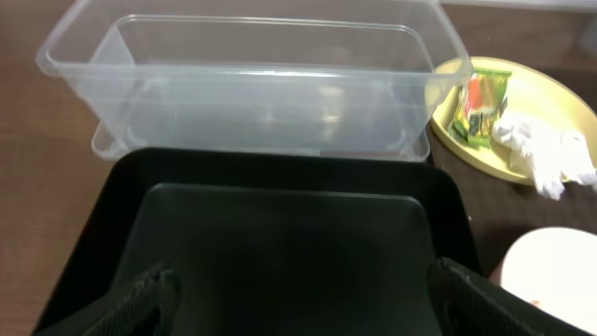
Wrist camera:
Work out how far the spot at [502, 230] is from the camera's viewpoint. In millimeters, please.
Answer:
~259 mm
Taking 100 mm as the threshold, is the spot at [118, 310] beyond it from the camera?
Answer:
No
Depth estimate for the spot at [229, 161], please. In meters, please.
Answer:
~0.255 m
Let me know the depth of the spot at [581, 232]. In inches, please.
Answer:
~8.4 in
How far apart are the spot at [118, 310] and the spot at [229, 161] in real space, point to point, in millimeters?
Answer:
~194 mm
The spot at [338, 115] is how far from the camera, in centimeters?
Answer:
~25.4 cm
